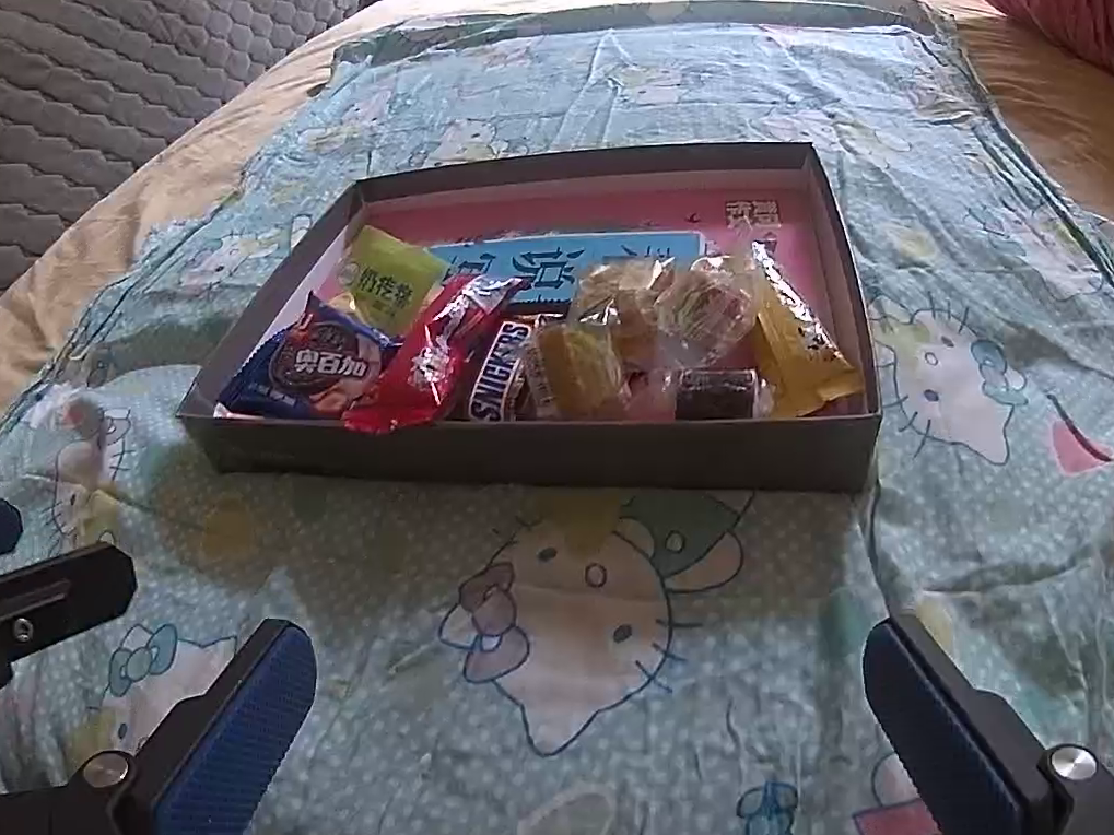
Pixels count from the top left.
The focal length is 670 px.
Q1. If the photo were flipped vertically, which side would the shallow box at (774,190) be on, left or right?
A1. right

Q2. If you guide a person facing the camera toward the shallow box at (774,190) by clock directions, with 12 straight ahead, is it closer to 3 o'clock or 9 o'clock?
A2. 9 o'clock

